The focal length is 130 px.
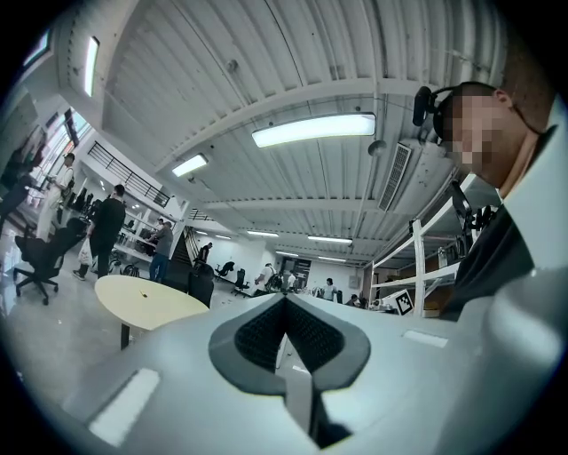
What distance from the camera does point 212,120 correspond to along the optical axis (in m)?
1.464

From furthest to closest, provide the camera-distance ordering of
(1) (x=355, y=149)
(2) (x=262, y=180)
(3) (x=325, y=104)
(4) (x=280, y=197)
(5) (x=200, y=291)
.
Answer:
(4) (x=280, y=197), (2) (x=262, y=180), (1) (x=355, y=149), (5) (x=200, y=291), (3) (x=325, y=104)

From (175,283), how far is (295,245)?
4243 mm

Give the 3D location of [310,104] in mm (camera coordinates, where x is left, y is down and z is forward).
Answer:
(-277, -1306, 1118)

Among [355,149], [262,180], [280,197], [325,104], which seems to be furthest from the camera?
[280,197]

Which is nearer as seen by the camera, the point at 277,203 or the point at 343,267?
the point at 277,203

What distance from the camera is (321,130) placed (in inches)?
41.79

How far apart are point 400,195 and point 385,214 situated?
3.234 feet

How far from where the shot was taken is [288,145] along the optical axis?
1706mm

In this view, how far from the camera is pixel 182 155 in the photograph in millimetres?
2238

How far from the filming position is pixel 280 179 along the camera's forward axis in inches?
95.97

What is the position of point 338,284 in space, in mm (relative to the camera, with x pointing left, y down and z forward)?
(-2150, 2287, 4838)

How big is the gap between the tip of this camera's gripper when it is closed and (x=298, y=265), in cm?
537.5

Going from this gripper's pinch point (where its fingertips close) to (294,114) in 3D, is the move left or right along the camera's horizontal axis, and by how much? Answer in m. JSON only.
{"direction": "right", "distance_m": 0.108}

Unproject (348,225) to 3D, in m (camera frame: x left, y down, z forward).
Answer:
(-1.698, -0.045, 3.341)

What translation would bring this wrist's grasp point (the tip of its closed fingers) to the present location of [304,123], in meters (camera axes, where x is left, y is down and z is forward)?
(-0.182, -1.006, 0.930)

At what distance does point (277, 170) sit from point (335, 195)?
1.189 meters

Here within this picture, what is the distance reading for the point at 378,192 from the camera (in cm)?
204.4

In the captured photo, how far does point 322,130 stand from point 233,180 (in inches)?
89.96

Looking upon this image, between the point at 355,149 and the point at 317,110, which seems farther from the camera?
the point at 355,149

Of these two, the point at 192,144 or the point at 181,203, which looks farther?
the point at 181,203

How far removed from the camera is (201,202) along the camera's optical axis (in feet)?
13.997

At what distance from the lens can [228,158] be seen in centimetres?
217.1

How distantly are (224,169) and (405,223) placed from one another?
13.837 feet

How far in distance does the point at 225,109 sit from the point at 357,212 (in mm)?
3024

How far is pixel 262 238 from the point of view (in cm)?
547.5

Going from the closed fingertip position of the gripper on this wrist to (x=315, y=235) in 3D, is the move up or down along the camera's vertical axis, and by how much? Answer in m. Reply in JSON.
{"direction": "down", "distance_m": 0.201}
